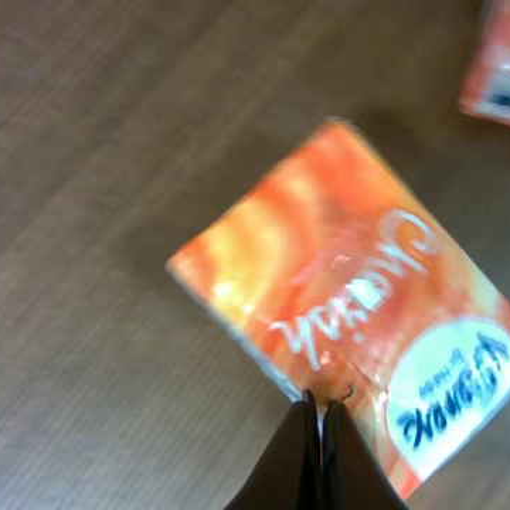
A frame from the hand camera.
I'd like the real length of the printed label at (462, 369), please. The real-world length of the printed label at (462, 369) comes to approximately 3.3cm.
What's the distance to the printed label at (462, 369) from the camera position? The camera sees the printed label at (462, 369) at a depth of 9.5cm.
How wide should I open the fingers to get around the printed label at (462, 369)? The printed label at (462, 369) measures 2.2cm across.
